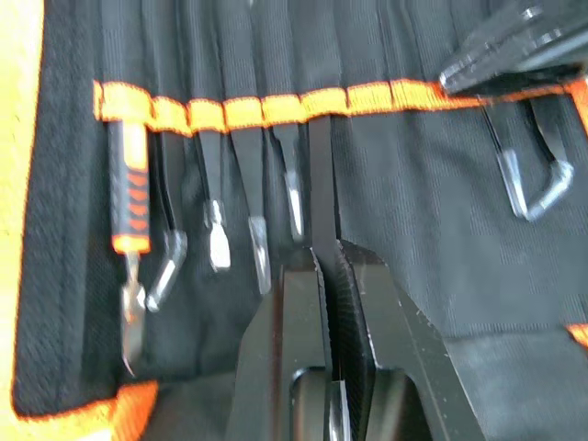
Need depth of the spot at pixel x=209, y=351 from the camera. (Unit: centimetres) 11.0
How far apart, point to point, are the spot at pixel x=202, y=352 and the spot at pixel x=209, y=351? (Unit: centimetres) 0.2
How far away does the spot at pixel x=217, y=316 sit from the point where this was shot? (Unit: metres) 0.113
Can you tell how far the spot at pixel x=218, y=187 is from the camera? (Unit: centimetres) 11.8
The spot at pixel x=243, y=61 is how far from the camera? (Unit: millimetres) 130
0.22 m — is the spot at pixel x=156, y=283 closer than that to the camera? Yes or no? Yes
